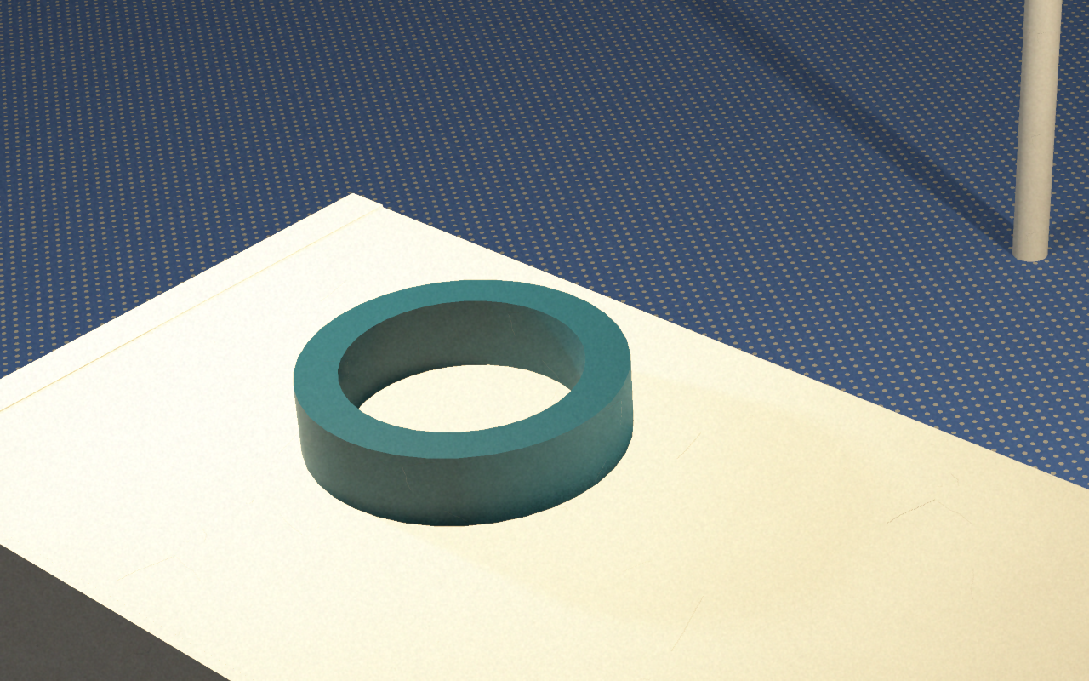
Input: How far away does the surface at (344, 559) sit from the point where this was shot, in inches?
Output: approximately 28.1 inches
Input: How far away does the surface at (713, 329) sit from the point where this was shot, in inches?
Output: approximately 75.8 inches
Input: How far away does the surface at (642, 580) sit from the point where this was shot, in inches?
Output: approximately 27.5 inches
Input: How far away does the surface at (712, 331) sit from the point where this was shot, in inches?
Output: approximately 75.7 inches
